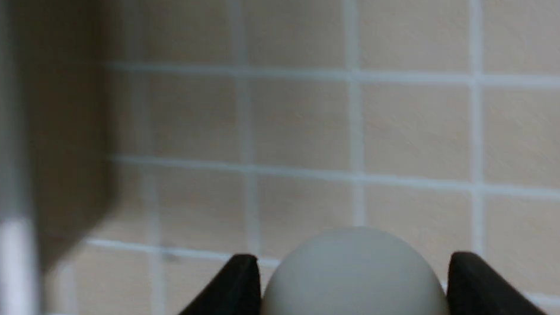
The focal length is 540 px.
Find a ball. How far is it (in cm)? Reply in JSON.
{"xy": [354, 305], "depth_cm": 9.5}
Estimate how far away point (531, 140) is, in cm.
20.8
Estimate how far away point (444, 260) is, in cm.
22.1
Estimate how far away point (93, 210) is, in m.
0.240
